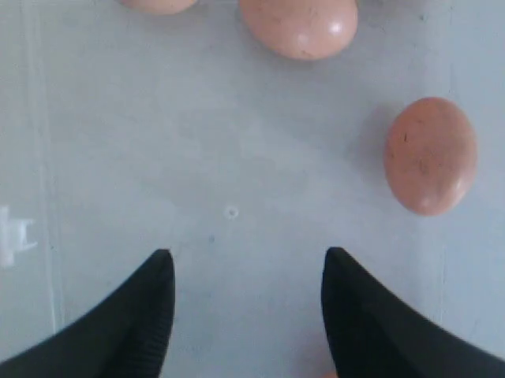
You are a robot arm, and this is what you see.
the brown egg at <430, 153> distance (gripper tips) - 4.5 in
